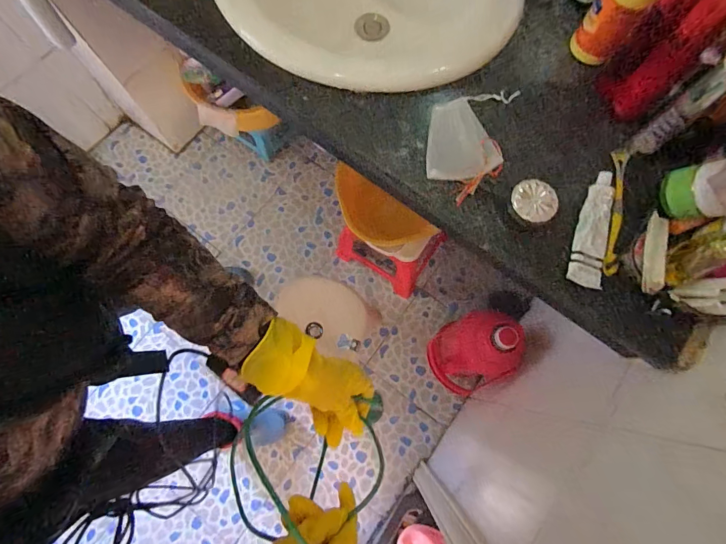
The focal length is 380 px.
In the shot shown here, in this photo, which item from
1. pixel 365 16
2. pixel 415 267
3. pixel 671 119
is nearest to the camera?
pixel 671 119

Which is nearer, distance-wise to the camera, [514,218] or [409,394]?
[514,218]

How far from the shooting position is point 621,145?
19.46 inches

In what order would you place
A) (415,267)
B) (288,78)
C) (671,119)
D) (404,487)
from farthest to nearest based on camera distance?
(415,267)
(404,487)
(288,78)
(671,119)

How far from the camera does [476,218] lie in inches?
18.97

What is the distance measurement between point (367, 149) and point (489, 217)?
18.3cm

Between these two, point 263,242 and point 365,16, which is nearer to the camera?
point 365,16

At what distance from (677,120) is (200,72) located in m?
1.086

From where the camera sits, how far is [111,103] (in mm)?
1264

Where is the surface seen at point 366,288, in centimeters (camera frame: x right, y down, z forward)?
(1.2, 5.2, 118.8)

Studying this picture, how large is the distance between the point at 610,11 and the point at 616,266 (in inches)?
12.64

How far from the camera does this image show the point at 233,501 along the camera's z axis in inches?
40.89

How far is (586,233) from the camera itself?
458 millimetres

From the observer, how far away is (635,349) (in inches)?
18.37

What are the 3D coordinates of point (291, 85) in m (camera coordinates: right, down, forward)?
(-0.102, -0.267, 0.541)

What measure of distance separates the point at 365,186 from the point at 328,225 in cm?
40.3

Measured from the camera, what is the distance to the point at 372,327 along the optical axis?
3.794 feet

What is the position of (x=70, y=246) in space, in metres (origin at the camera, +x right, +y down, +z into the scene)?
(-0.214, -0.019, 0.277)

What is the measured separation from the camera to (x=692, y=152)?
18.48 inches

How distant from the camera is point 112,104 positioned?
1268mm

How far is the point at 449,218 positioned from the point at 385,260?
713 mm

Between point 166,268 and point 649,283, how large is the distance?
0.488 meters

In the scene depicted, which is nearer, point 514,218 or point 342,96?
point 514,218
